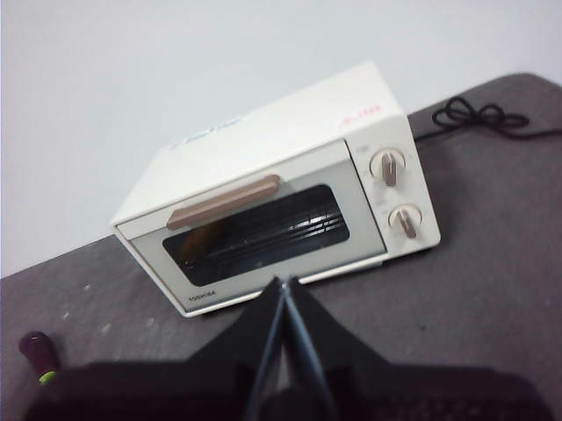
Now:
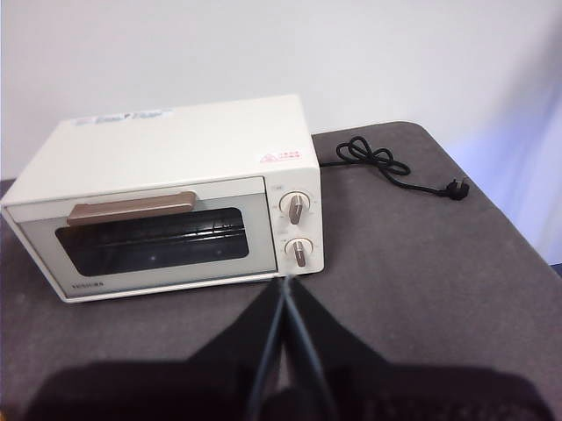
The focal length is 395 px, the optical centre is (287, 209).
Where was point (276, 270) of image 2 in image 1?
[384, 251]
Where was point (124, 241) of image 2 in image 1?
[223, 242]
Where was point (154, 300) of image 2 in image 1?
hidden
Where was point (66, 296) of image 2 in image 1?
[185, 311]
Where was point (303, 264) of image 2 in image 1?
[414, 236]
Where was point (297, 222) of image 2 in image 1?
[394, 185]
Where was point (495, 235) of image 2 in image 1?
out of view
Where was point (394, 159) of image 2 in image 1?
[506, 113]
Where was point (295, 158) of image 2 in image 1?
[376, 112]
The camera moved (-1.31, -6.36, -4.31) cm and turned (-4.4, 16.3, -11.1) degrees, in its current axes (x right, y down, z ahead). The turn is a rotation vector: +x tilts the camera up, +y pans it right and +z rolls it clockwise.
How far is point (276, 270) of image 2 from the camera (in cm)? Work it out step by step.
Match in image 1: (384, 251)
Lens distortion: small
Corrected for the turn = (384, 251) rotated by (4.4, -16.3, 11.1) degrees = (264, 226)
Shift in y = 226 − 270 = -44 px
Pixels from centre = 226 − 209 = 17 px
Depth = (focal length × move down − pixels from centre × move ahead) / shift = (395 × (-6.36) − 17 × (-4.31)) / (-44) = (-2512.2 − (-73.27)) / (-44) = -2438.93 / (-44) = 55.4 cm
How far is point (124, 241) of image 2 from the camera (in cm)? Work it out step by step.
Match in image 1: (223, 242)
Lens distortion: small
Corrected for the turn = (223, 242) rotated by (4.4, -16.3, 11.1) degrees = (97, 188)
Shift in y = 188 − 241 = -53 px
Pixels from centre = 188 − 209 = -21 px
Depth = (focal length × move down − pixels from centre × move ahead) / shift = (395 × (-6.36) − (-21) × (-4.31)) / (-53) = (-2512.2 − 90.51) / (-53) = -2602.71 / (-53) = 49.1 cm
